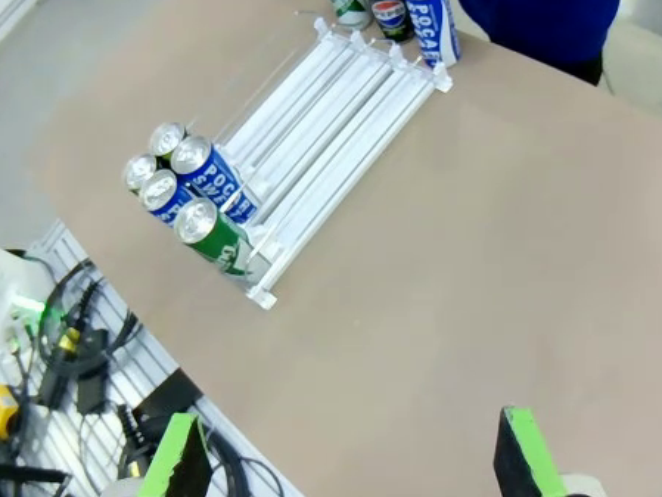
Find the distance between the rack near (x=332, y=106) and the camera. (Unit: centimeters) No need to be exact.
72 cm.
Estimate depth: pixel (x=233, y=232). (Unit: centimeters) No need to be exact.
57 cm.
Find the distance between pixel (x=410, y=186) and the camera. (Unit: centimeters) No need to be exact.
64 cm.
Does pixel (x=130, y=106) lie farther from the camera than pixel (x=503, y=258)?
Yes.
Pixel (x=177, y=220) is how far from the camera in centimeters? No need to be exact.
55 cm.
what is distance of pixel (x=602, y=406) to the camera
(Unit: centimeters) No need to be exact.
46 cm.
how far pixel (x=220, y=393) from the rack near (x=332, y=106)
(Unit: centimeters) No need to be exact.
41 cm.
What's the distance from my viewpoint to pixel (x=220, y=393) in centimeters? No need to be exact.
61 cm.
